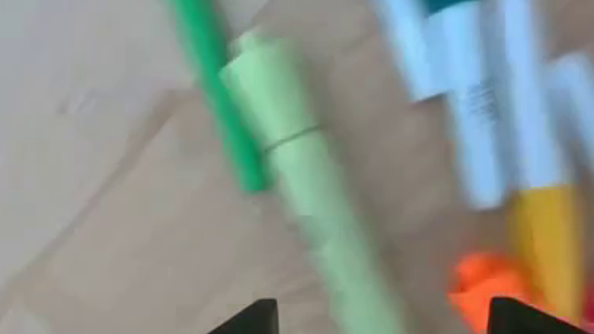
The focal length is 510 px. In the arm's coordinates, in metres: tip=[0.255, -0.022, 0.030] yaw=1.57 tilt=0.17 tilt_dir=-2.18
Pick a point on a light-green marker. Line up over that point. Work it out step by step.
Light-green marker: at (336, 276)
Going straight down, the gripper lands at: (386, 258)
Offset right in the image ≈ -0.014 m
Offset up in the image ≈ -0.005 m
Image right, in the arm's axes = (cos(yaw), sin(yaw)) = (cos(1.57), sin(1.57)) = (0.001, 1.000)
Image up, in the arm's axes = (-sin(yaw), cos(yaw)) = (-1.000, 0.001)
Move = offset right × image right + offset up × image up = -0.014 × (0.001, 1.000) + (-0.005) × (-1.000, 0.001) = (0.005, -0.014) m
New position = tip + move = (0.255, -0.022) + (0.005, -0.014) = (0.260, -0.036) m
Distance to move = √(0.005² + (-0.014)²) = 0.015 m
Lined up before the move (within 0.02 m)? 0.015 < 0.02, so yes
